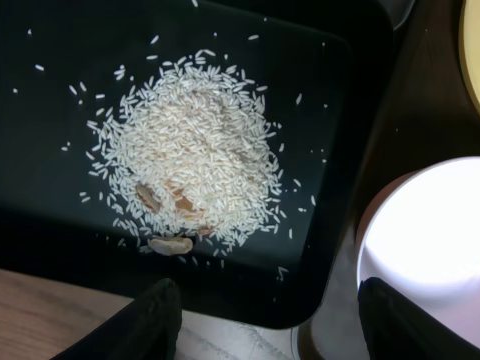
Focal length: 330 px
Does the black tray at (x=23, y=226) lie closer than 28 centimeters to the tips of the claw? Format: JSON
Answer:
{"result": true}
